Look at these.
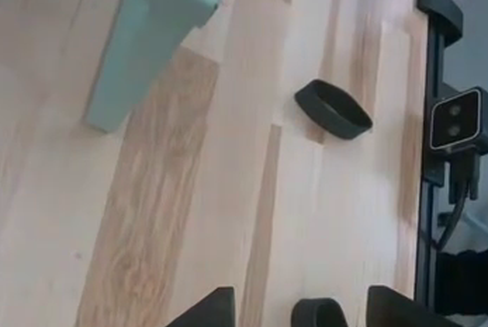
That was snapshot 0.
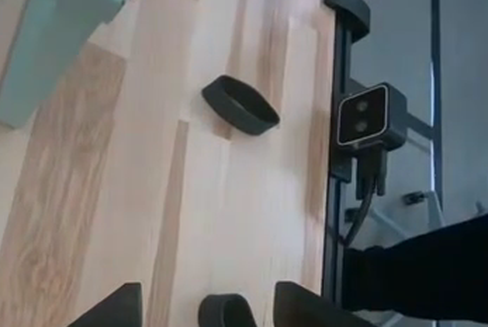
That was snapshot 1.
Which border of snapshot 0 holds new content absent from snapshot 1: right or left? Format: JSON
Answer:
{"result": "left"}
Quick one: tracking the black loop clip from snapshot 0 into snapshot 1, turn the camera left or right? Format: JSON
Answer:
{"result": "left"}
